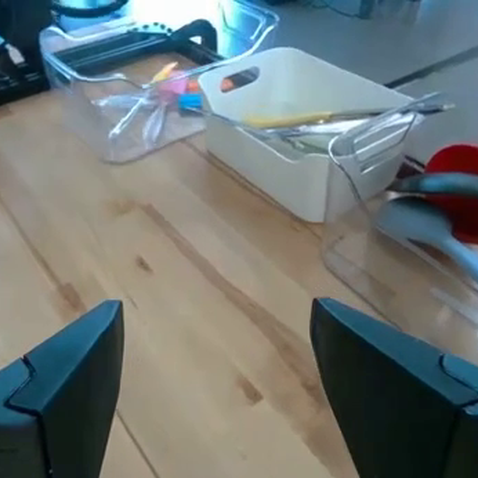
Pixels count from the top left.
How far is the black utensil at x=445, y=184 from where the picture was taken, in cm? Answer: ~34.1 cm
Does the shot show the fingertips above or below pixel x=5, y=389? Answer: above
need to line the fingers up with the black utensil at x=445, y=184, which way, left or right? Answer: right
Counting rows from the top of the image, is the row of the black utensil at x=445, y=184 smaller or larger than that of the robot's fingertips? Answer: smaller
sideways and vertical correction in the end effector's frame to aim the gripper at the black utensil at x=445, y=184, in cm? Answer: right 18.9 cm / down 2.1 cm
